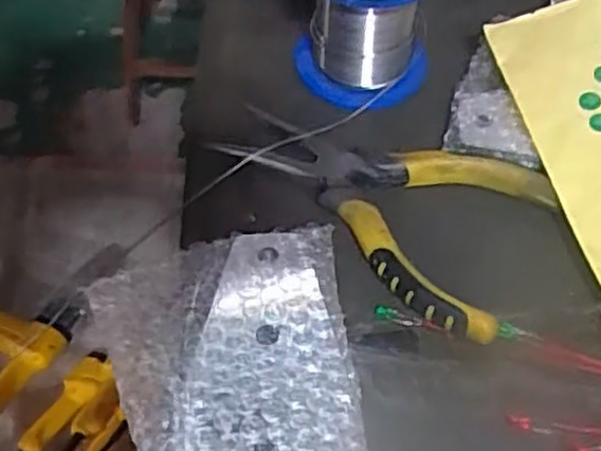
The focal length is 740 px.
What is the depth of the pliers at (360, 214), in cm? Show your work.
Edges: (207, 145), (557, 207)
Real size across the view ≈ 15.7 cm
Size in pixels = sqrt((557 - 207)^2 + (207 - 145)^2) = 355 px
Distance from the camera = focal length * real size / size in pixels = 740 * 15.7 / 355 = 32.7 cm
